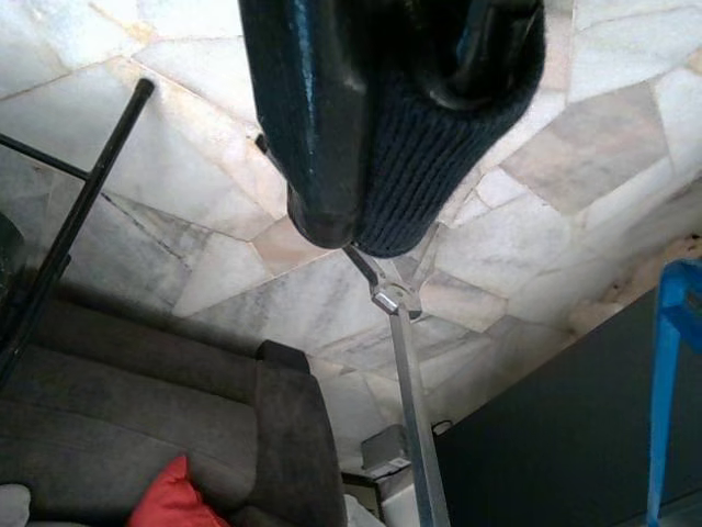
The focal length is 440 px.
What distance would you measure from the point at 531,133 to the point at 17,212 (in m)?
0.962

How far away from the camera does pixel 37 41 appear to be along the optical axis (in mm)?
624

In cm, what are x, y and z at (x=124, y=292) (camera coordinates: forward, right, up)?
(94.2, -48.8, -4.3)

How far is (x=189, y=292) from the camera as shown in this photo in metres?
0.967

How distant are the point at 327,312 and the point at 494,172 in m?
0.493

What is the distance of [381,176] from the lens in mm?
67

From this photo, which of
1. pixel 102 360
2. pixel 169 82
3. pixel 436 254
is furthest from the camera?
pixel 436 254

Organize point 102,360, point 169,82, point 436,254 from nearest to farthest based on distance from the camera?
1. point 169,82
2. point 102,360
3. point 436,254

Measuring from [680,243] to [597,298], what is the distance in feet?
0.744

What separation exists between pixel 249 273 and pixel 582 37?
2.481ft

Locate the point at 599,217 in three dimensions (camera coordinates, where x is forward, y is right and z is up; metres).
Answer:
(0.970, 0.556, 0.123)

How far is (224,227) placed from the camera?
0.869 meters

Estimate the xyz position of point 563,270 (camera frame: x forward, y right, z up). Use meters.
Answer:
(1.073, 0.524, 0.005)

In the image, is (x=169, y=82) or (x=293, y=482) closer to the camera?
(x=169, y=82)

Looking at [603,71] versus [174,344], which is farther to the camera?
[174,344]

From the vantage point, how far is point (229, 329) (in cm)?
106.3

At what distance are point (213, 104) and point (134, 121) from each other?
0.411ft

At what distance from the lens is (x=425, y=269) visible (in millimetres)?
1012

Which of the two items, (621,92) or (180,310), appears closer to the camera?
(621,92)

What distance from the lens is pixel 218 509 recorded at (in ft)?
2.500

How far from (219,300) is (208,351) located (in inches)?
4.63

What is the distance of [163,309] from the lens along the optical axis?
989 mm

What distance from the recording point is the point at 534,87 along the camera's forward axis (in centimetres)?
6.9
